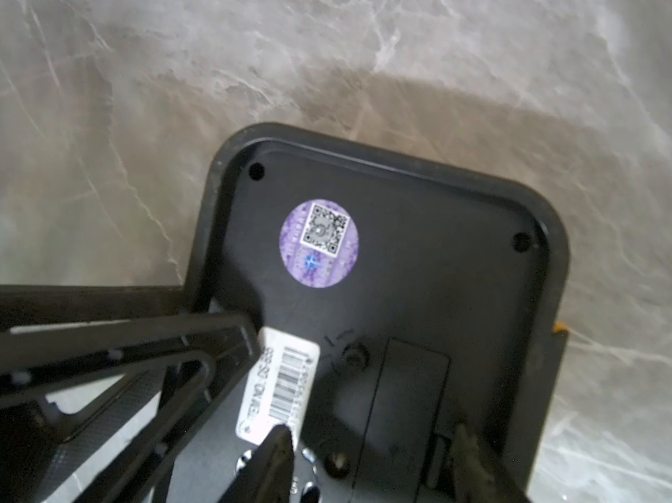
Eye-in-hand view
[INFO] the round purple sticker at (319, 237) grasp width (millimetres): 23
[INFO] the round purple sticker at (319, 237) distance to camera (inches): 4.0
